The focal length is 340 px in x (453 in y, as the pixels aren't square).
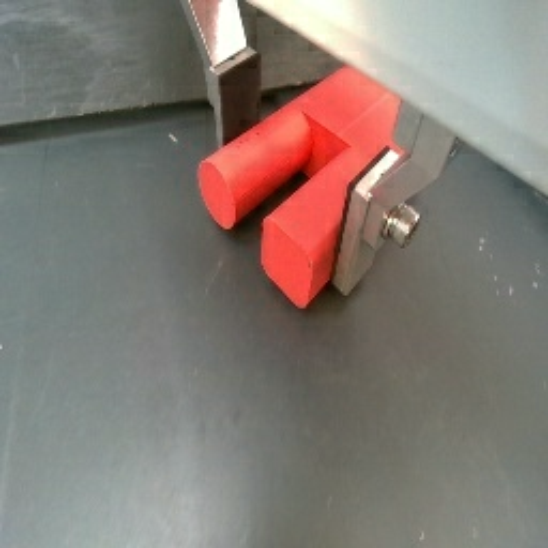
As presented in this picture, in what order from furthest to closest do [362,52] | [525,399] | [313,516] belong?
[525,399] > [313,516] > [362,52]

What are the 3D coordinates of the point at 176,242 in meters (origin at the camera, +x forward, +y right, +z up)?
(0.148, -0.040, 0.011)

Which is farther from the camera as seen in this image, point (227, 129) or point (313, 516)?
point (227, 129)

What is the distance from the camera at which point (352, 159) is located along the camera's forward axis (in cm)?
14.5

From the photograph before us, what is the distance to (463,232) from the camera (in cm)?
16.0

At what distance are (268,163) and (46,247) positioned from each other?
0.10 meters

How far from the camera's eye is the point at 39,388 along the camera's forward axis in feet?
0.37

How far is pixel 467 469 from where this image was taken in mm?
107

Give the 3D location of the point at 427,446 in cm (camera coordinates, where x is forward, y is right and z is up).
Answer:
(11.0, 5.3, -4.2)

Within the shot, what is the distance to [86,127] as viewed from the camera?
18.6cm

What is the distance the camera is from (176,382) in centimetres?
11.7

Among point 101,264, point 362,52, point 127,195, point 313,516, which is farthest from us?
point 127,195

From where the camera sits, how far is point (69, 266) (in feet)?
0.46

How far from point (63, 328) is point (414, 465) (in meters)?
0.13

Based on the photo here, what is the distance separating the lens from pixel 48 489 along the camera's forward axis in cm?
9.9

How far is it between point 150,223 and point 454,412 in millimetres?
136

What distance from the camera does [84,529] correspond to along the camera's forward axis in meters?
0.09

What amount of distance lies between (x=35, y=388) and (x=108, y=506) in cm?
4.2

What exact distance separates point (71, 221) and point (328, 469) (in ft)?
0.44

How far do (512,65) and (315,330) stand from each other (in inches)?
3.51

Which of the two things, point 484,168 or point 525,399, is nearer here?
point 525,399

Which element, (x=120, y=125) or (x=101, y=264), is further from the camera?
(x=120, y=125)

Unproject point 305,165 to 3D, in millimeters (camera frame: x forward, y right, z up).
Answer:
(171, 19, 42)
